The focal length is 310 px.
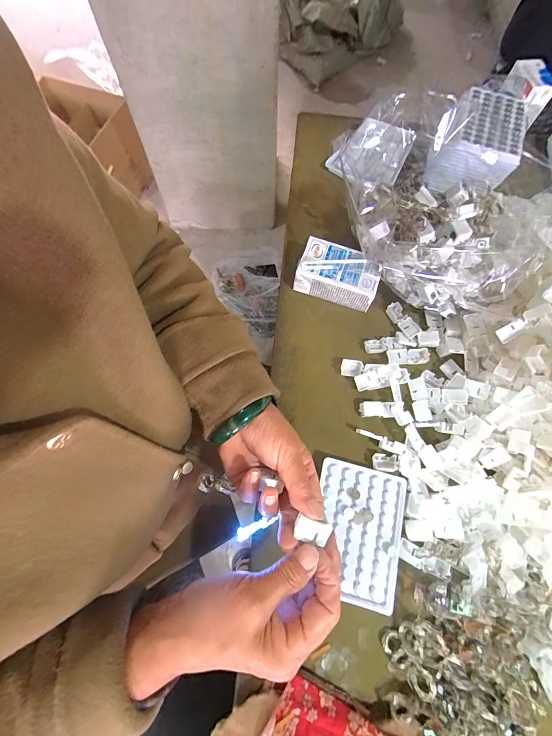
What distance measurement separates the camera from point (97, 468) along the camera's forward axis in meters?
0.22

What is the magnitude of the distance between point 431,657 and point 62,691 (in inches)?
12.05

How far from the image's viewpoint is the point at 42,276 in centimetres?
18.0

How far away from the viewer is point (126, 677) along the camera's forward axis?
0.20 m

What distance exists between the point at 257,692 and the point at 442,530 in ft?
0.75

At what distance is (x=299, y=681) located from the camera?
28.7 centimetres

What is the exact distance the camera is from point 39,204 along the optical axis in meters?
0.17

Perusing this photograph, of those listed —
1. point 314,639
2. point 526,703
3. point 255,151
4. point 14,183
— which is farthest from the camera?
point 255,151

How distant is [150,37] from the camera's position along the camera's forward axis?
2.308 feet

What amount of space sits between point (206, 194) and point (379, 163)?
93.3 centimetres

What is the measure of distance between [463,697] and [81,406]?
40.2 cm

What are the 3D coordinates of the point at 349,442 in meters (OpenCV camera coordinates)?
(0.089, 0.091, 0.376)

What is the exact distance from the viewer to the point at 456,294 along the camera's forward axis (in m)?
0.38

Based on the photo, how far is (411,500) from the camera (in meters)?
0.34

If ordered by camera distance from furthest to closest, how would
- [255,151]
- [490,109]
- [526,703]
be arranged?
1. [255,151]
2. [490,109]
3. [526,703]

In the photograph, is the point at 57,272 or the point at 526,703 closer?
the point at 57,272

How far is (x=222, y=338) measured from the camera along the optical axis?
300mm

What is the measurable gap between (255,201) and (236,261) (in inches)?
9.78

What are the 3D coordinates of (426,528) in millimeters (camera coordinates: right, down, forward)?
(157, 168, 326)

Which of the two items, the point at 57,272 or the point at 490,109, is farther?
the point at 490,109

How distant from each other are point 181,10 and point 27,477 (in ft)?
3.10

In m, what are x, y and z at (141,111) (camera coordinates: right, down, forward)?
(-0.376, -0.719, 0.875)

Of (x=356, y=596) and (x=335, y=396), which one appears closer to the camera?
(x=356, y=596)
